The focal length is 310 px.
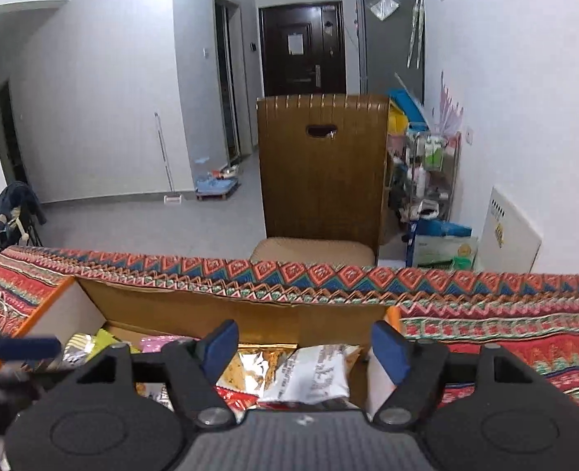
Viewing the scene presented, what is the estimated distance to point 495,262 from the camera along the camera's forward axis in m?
0.960

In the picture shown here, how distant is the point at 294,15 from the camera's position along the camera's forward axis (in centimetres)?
347.0

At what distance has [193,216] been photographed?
7.726 feet

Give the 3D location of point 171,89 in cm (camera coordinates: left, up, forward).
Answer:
(98.2, 120.9, 219.4)

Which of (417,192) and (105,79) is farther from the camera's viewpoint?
(105,79)

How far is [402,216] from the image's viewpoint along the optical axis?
5.853ft

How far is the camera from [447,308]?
285 millimetres

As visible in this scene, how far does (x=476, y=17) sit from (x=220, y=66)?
103.12 inches

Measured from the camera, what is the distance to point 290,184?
3.001 ft

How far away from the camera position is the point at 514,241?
0.825 meters

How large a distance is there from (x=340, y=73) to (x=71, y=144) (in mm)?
3505

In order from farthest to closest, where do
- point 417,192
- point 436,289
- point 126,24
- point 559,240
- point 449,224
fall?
point 126,24 → point 417,192 → point 449,224 → point 559,240 → point 436,289

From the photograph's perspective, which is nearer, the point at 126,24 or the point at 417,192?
the point at 417,192

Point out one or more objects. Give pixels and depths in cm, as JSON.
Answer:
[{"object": "gold packet", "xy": [256, 365], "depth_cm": 23.1}, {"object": "white board", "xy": [508, 232], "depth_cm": 87.0}, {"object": "cluttered rack", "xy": [429, 170], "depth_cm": 146.4}, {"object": "wooden chair", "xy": [324, 179], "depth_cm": 88.7}, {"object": "white packet", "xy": [318, 377], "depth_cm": 19.1}]

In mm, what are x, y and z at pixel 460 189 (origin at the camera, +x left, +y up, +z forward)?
(-903, 259, 1440)

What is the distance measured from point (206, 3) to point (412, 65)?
6.652 feet

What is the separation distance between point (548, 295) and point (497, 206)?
0.861 m

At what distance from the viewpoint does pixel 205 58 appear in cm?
252.8
